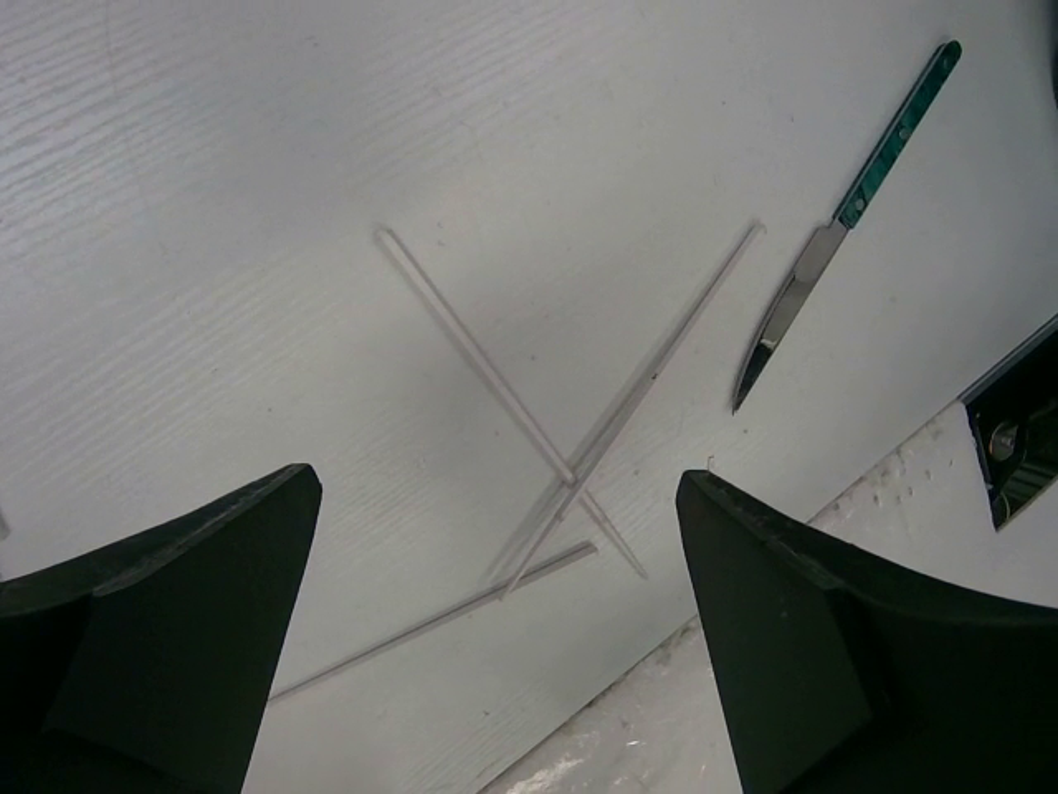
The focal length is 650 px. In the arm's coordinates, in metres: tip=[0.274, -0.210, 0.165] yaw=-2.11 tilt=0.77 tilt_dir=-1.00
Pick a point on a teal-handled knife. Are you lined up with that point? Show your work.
Teal-handled knife: pixel (824, 240)
Going straight down, the gripper lands at: (379, 382)
Error right in the image ≈ 0.241 m
Error up in the image ≈ 0.064 m
Image right, in the arm's axes = (cos(yaw), sin(yaw)) = (cos(-2.11), sin(-2.11)) = (-0.513, -0.858)
Image up, in the arm's axes = (-sin(yaw), cos(yaw)) = (0.858, -0.513)
Move = error right × image right + error up × image up = 0.241 × (-0.513, -0.858) + 0.064 × (0.858, -0.513) = (-0.069, -0.240) m
New position = tip + move = (0.274, -0.210) + (-0.069, -0.240) = (0.205, -0.450) m
Length of the move = √((-0.069)² + (-0.240)²) = 0.250 m
Lined up (within 0.02 m)? 0.250 ≥ 0.02, so no
